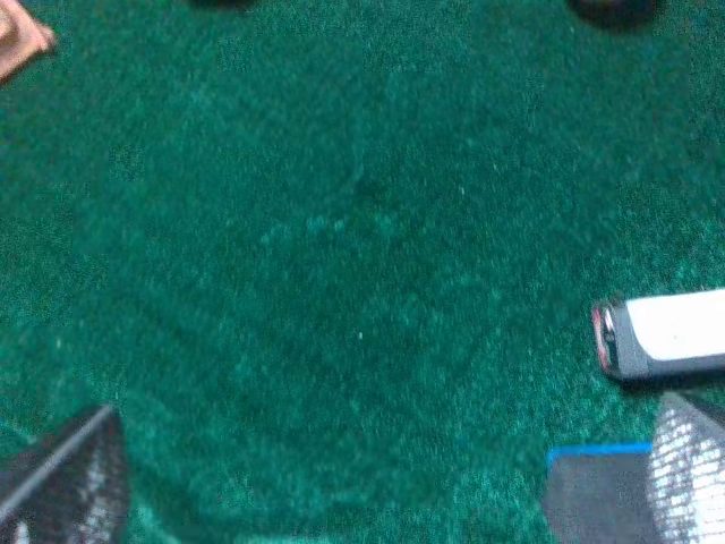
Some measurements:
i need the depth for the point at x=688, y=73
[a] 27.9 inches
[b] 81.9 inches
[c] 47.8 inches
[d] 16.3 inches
[d]
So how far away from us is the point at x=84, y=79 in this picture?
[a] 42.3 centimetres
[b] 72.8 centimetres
[a]
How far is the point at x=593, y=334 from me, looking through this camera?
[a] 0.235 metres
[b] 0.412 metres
[b]
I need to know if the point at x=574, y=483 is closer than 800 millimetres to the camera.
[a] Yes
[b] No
[a]
